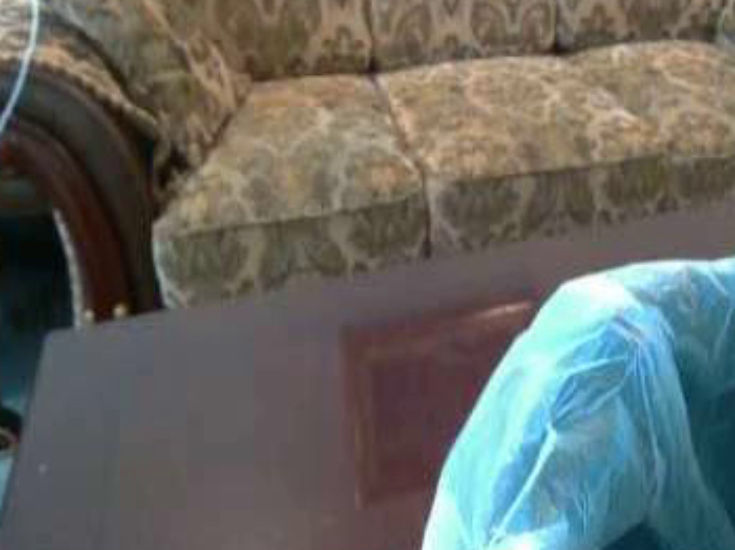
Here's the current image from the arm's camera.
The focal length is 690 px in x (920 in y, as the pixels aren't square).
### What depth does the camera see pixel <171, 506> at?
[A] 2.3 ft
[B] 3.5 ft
[A] 2.3 ft

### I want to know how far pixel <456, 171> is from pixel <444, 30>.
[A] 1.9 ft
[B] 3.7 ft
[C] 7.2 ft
[A] 1.9 ft

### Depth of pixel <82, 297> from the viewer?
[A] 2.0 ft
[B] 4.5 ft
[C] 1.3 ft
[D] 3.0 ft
[B] 4.5 ft

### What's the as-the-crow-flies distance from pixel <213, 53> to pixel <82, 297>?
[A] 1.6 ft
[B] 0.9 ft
[A] 1.6 ft

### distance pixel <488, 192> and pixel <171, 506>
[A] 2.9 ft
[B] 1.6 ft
[A] 2.9 ft

